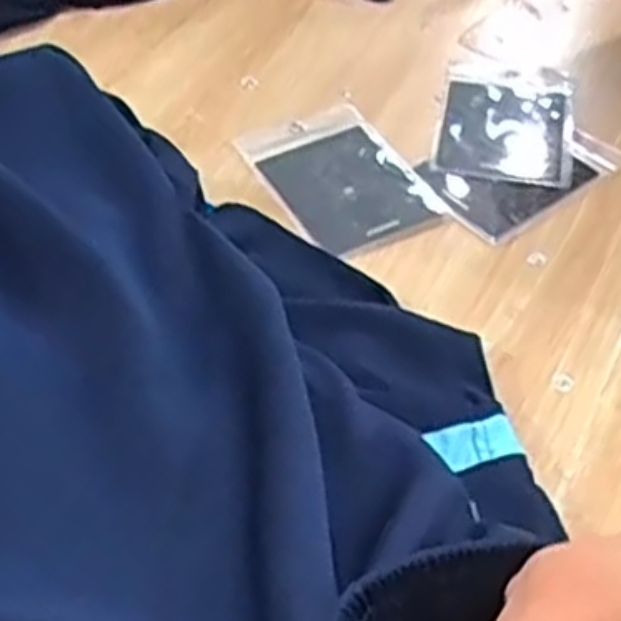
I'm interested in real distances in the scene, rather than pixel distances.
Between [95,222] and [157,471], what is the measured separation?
14.2cm

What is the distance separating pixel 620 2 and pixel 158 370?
0.584 m

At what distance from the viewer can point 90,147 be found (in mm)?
475

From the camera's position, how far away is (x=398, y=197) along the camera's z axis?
63.5 cm

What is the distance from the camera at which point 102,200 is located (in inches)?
18.12

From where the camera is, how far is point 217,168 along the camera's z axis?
0.660 m

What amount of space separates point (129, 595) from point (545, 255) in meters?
0.385

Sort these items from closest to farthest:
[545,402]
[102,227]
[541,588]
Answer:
[541,588] → [102,227] → [545,402]

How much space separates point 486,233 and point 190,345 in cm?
27.4

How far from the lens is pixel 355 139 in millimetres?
674

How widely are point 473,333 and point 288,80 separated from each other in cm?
28.0

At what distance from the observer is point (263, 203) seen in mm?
637

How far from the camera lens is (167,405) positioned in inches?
14.73

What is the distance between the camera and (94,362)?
1.255 feet

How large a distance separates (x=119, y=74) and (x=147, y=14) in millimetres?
71

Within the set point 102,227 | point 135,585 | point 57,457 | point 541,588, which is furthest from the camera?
point 102,227

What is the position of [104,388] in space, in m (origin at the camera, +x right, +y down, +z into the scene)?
(-0.074, 0.028, 0.373)

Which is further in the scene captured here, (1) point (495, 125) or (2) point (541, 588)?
(1) point (495, 125)

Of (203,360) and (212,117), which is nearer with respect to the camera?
(203,360)

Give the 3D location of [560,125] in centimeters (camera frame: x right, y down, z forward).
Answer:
(16.8, -12.4, 68.6)

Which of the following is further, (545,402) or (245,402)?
(545,402)

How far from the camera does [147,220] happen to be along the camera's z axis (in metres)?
0.469

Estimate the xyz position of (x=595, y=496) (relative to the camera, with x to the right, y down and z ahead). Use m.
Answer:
(0.138, 0.091, 0.497)
